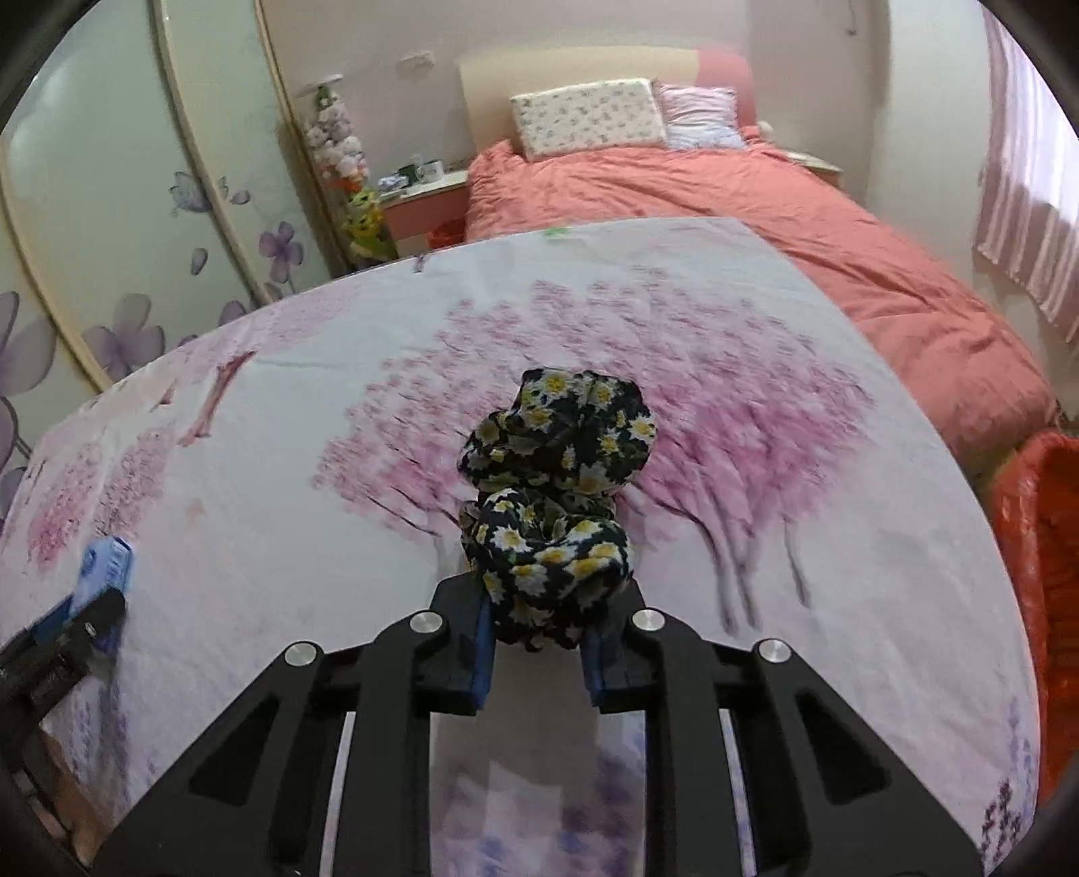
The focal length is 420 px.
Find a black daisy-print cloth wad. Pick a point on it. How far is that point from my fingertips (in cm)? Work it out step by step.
Where the fingertips would meet: pixel (542, 555), depth: about 12.9 cm
Black daisy-print cloth wad: pixel (548, 464), depth: about 9.9 cm
Forward = object depth - fingertip depth = 9.9 - 12.9 = -3.0 cm
Right of the fingertips: about 0.1 cm
Down from the fingertips: about -3.1 cm
Distance = sqrt(forward^2 + right^2 + down^2) = sqrt((-3.0)^2 + 0.1^2 + (-3.1)^2) = 4.3 cm
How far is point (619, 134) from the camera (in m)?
1.423
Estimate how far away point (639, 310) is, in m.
0.217
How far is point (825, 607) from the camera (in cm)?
10.4
